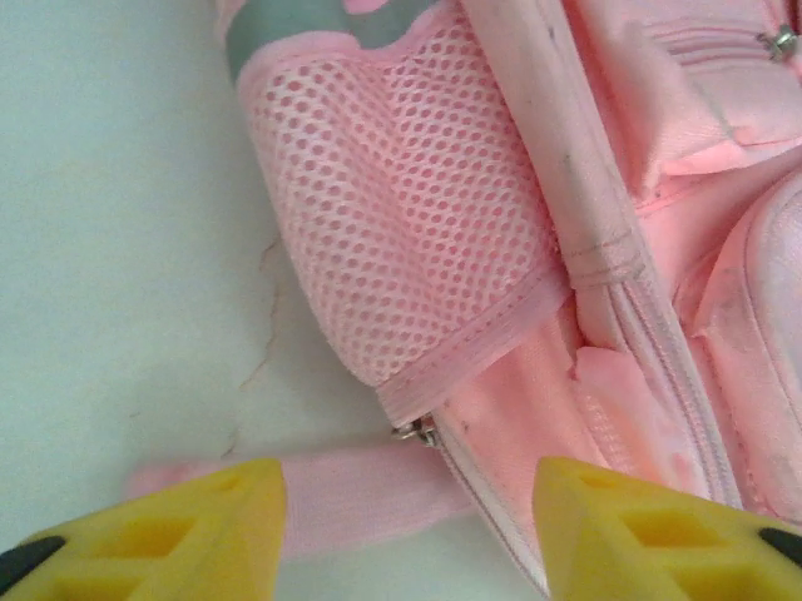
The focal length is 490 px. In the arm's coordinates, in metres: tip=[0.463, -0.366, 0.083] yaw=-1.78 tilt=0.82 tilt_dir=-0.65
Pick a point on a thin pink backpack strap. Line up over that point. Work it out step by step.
Thin pink backpack strap: pixel (352, 497)
Going straight down, the gripper lands at: (335, 463)
Error right in the image ≈ 0.006 m
Error up in the image ≈ -0.010 m
Image right, in the arm's axes = (cos(yaw), sin(yaw)) = (cos(-1.78), sin(-1.78)) = (-0.208, -0.978)
Image up, in the arm's axes = (-sin(yaw), cos(yaw)) = (0.978, -0.208)
Move = error right × image right + error up × image up = 0.006 × (-0.208, -0.978) + (-0.010) × (0.978, -0.208) = (-0.011, -0.004) m
Goal = tip + move = (0.463, -0.366) + (-0.011, -0.004) = (0.452, -0.370) m
Distance to move = √((-0.011)² + (-0.004)²) = 0.012 m
Lined up before moving (within 0.02 m)? 0.012 < 0.02, so yes
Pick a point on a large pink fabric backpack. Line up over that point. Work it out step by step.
Large pink fabric backpack: pixel (535, 197)
Going straight down, the gripper lands at: (335, 463)
Error right in the image ≈ 0.027 m
Error up in the image ≈ 0.058 m
Image right, in the arm's axes = (cos(yaw), sin(yaw)) = (cos(-1.78), sin(-1.78)) = (-0.208, -0.978)
Image up, in the arm's axes = (-sin(yaw), cos(yaw)) = (0.978, -0.208)
Move = error right × image right + error up × image up = 0.027 × (-0.208, -0.978) + 0.058 × (0.978, -0.208) = (0.051, -0.038) m
Goal = tip + move = (0.463, -0.366) + (0.051, -0.038) = (0.514, -0.404) m
Distance to move = √(0.051² + (-0.038)²) = 0.064 m
Lined up before moving (within 0.02 m)? 0.064 ≥ 0.02, so no
